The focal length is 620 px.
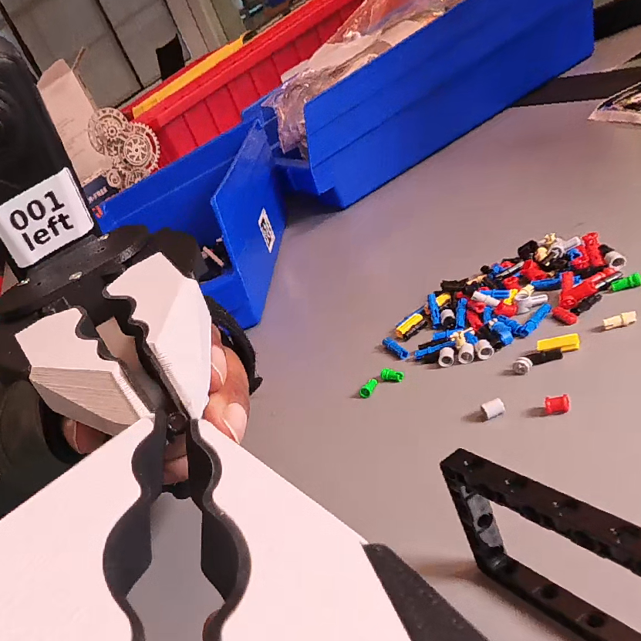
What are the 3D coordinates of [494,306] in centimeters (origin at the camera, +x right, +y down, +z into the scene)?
(8.9, -0.1, 38.2)

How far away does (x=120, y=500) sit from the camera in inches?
3.70

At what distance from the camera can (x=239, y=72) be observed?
2.755 ft

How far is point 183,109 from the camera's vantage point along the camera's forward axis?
32.28 inches

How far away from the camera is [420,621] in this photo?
0.078 m

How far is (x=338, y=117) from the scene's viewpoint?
2.053 feet

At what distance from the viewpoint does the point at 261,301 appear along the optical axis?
53.7 cm

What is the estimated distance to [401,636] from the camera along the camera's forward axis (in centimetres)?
7.5

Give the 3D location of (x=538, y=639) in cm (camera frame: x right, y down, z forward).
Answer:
(6.9, 10.2, 19.8)

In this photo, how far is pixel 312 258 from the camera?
1.925 feet

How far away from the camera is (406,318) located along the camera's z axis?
1.329 feet
